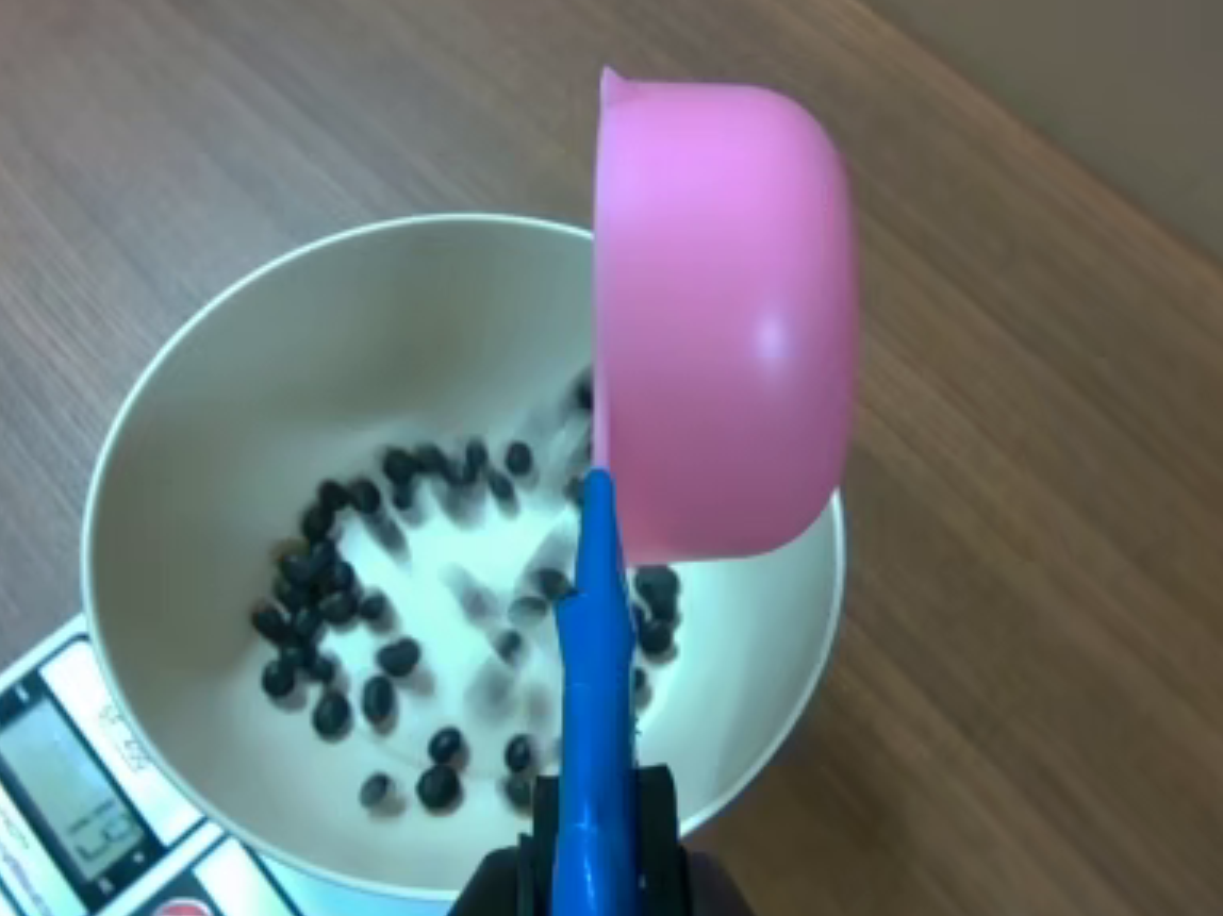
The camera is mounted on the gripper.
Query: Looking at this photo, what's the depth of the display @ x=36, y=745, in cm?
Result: 28.2 centimetres
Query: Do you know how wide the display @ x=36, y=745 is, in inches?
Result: 0.8 inches
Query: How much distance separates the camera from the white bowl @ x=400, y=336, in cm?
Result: 28.5 centimetres
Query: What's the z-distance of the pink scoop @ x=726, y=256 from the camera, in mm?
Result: 128 millimetres
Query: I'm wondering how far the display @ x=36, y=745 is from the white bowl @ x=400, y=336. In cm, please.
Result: 15.0 centimetres
